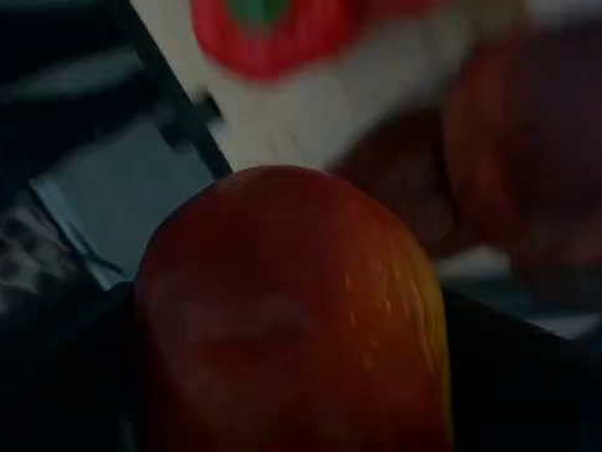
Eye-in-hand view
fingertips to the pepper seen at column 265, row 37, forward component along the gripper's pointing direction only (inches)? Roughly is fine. 3 in more.
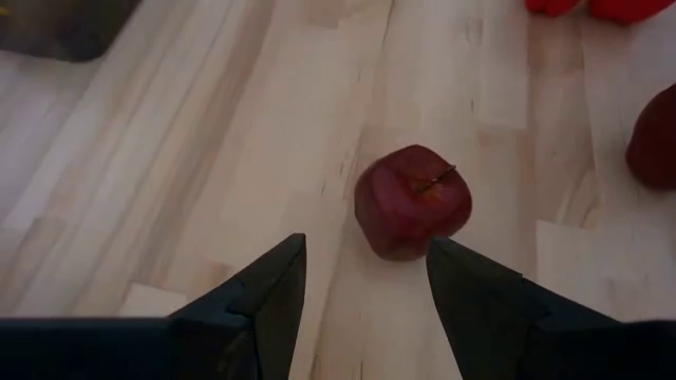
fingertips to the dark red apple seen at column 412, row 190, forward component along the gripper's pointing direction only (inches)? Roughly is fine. 3 in more.
